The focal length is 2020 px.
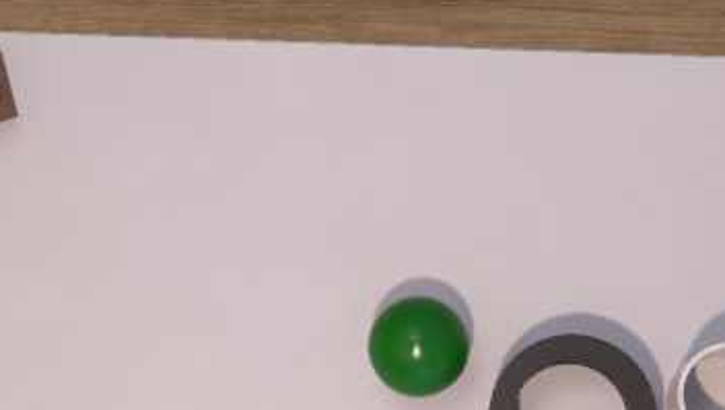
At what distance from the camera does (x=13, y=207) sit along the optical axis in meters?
1.384

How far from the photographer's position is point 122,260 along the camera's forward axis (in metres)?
1.374

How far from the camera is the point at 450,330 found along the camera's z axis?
1296 millimetres

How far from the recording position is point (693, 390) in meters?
1.336

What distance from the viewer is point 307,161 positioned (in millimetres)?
1378

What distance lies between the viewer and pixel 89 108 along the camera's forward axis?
1.392m

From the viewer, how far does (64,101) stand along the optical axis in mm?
1394
